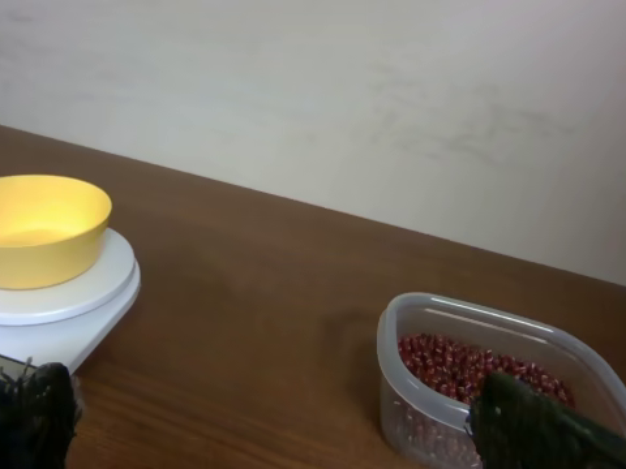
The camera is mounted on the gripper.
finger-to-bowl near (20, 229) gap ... 0.35 m
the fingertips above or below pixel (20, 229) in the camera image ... below
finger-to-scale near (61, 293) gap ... 0.27 m
